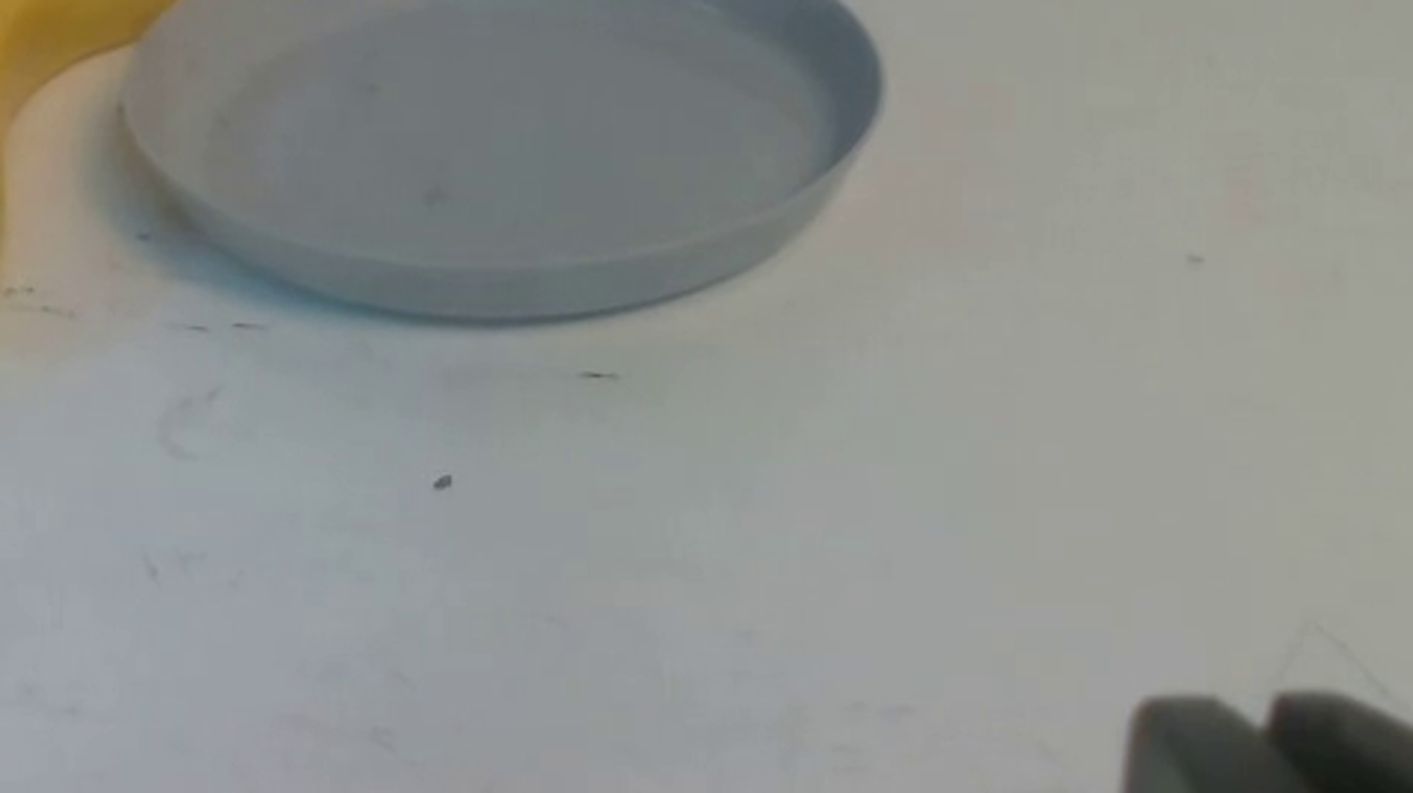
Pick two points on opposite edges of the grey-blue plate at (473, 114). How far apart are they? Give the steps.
Actual size ≈ 18.4 cm
Edges: (126, 117), (874, 117)
Size in the image = 874 - 126 = 748 px
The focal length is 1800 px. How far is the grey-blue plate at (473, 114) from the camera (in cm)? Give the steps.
Depth = focal length * actual size / size in the image = 1800 * 18.4 / 748 = 44.3 cm
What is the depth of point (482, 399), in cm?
38.4
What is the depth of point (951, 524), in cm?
35.4
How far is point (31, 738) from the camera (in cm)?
31.0
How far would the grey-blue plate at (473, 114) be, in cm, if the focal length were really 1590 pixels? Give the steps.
Depth = focal length * actual size / size in the image = 1590 * 18.4 / 748 = 39.1 cm
